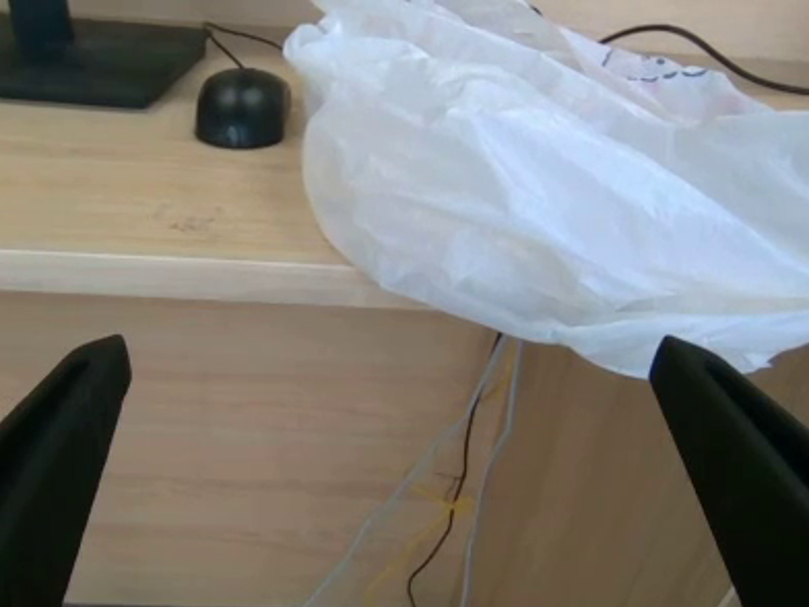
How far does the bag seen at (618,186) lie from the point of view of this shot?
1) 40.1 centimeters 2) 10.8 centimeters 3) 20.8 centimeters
3
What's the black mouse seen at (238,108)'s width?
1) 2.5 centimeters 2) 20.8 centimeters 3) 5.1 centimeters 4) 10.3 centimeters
3
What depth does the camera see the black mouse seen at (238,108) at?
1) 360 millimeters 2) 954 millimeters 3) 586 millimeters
1
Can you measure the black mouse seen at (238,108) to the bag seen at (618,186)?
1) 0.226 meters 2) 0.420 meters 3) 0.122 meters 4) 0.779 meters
1
